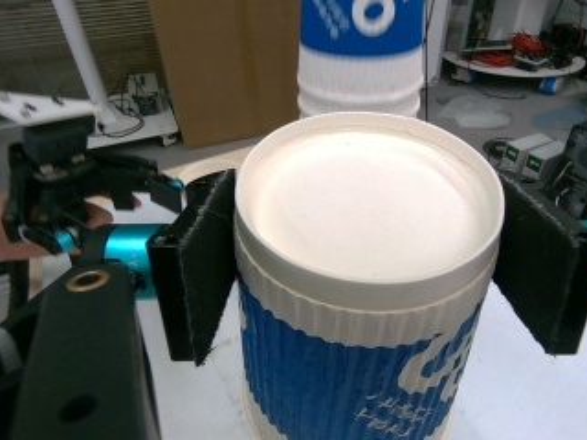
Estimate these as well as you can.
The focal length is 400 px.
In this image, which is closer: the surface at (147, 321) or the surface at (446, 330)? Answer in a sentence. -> That would be the surface at (446, 330).
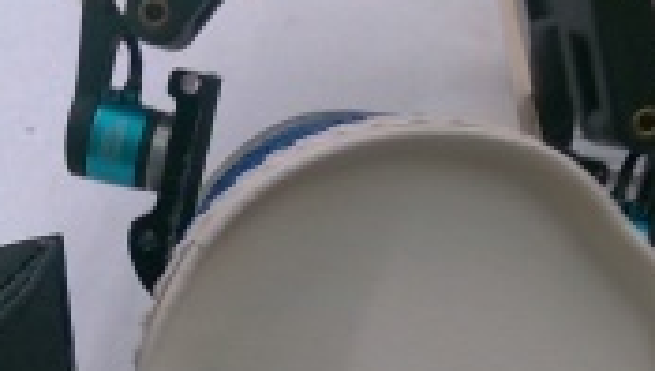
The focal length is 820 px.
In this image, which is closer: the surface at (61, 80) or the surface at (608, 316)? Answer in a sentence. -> That would be the surface at (608, 316).
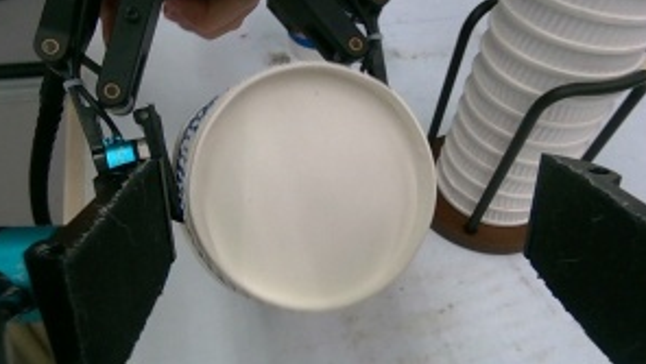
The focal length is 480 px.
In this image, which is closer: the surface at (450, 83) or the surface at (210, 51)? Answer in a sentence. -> That would be the surface at (450, 83).
